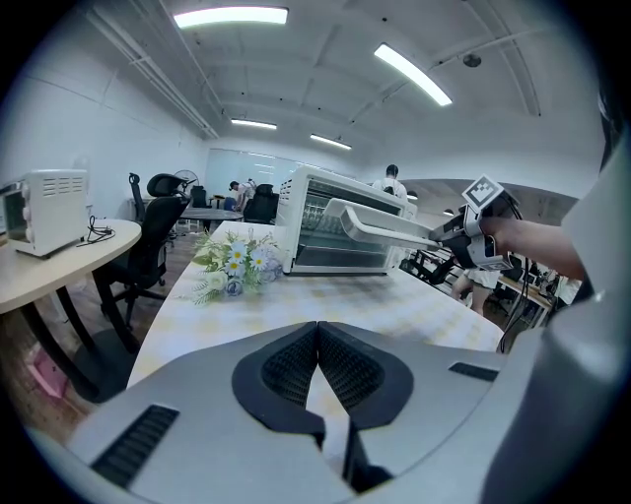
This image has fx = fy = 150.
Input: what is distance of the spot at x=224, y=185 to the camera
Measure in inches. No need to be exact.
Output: 168 in
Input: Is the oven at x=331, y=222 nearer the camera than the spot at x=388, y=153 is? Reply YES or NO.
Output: YES
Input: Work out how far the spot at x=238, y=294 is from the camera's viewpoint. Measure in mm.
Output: 290 mm
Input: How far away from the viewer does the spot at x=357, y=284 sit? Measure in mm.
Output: 449 mm
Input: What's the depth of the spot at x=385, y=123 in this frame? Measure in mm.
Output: 3362 mm
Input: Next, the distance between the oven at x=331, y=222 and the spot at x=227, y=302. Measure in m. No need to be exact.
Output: 0.30 m
